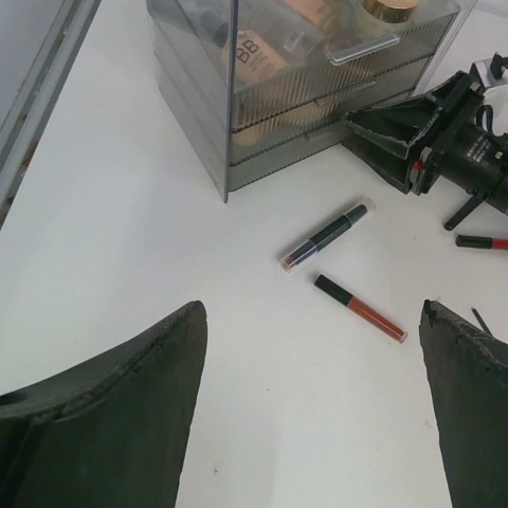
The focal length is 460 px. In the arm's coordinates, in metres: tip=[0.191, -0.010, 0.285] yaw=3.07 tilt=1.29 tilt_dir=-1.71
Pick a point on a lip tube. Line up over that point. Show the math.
Lip tube: pixel (320, 240)
Spot straight below the gripper: (254, 397)
Offset right in the picture ≈ 0.058 m
Offset up in the picture ≈ 0.152 m
Picture right, in the arm's axes = (cos(yaw), sin(yaw)) = (cos(3.07), sin(3.07)) = (-0.997, 0.072)
Picture up, in the arm's axes = (-sin(yaw), cos(yaw)) = (-0.072, -0.997)
Move = offset right * picture right + offset up * picture up = 0.058 * (-0.997, 0.072) + 0.152 * (-0.072, -0.997) = (-0.069, -0.147) m
Target = tip + move = (0.191, -0.010) + (-0.069, -0.147) = (0.122, -0.157) m
Distance to move = sqrt((-0.069)^2 + (-0.147)^2) = 0.162 m
Lined up to begin with (within 0.02 m)? 0.162 >= 0.02, so no
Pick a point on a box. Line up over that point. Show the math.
Box: pixel (336, 57)
Spot straight below the gripper: (254, 397)
Offset right in the picture ≈ 0.042 m
Offset up in the picture ≈ 0.241 m
Picture right, in the arm's axes = (cos(yaw), sin(yaw)) = (cos(3.07), sin(3.07)) = (-0.997, 0.072)
Picture up, in the arm's axes = (-sin(yaw), cos(yaw)) = (-0.072, -0.997)
Move = offset right * picture right + offset up * picture up = 0.042 * (-0.997, 0.072) + 0.241 * (-0.072, -0.997) = (-0.059, -0.237) m
Target = tip + move = (0.191, -0.010) + (-0.059, -0.237) = (0.132, -0.247) m
Distance to move = sqrt((-0.059)^2 + (-0.237)^2) = 0.244 m
Lined up to begin with (within 0.02 m)? 0.244 >= 0.02, so no
